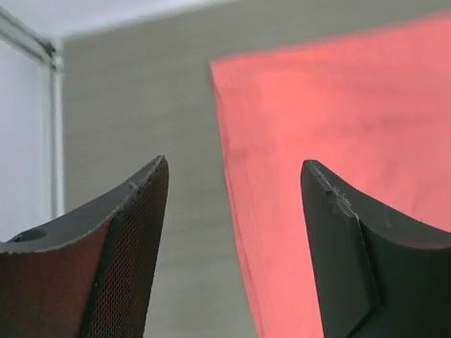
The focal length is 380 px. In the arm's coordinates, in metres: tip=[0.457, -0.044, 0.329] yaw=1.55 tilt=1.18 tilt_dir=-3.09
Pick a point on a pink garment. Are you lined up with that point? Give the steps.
Pink garment: pixel (427, 112)
Spot straight below the gripper: (287, 211)
Offset right in the picture ≈ 0.170 m
Offset up in the picture ≈ 0.111 m
Picture right, in the arm's axes = (cos(yaw), sin(yaw)) = (cos(1.55), sin(1.55)) = (0.021, 1.000)
Picture up, in the arm's axes = (-sin(yaw), cos(yaw)) = (-1.000, 0.021)
Move = offset right × picture right + offset up × picture up = 0.170 × (0.021, 1.000) + 0.111 × (-1.000, 0.021) = (-0.107, 0.172) m
New position = tip + move = (0.457, -0.044) + (-0.107, 0.172) = (0.350, 0.128) m
Length of the move = √((-0.107)² + 0.172²) = 0.203 m
Lined up (within 0.02 m)? 0.203 ≥ 0.02, so no
